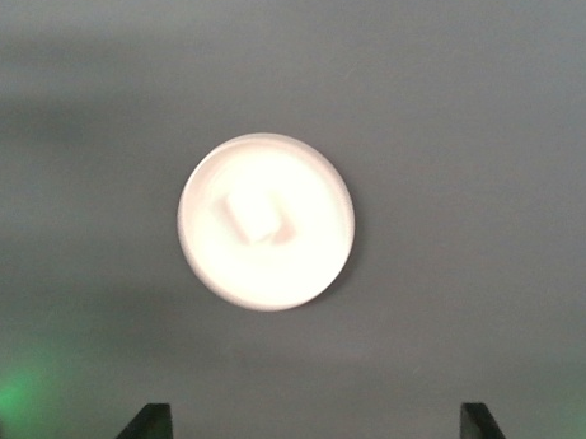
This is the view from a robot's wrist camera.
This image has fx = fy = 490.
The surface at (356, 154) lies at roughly 546 mm from the camera.
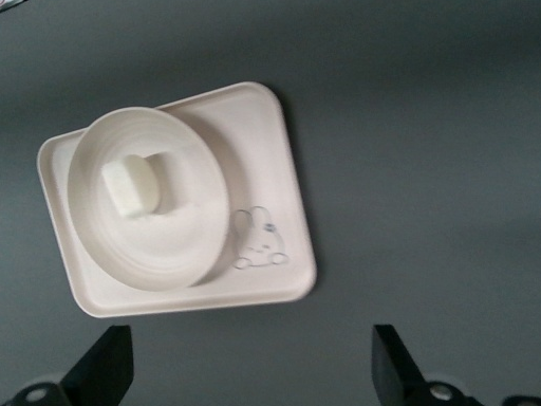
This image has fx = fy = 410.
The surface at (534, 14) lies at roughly 316 mm from the camera.
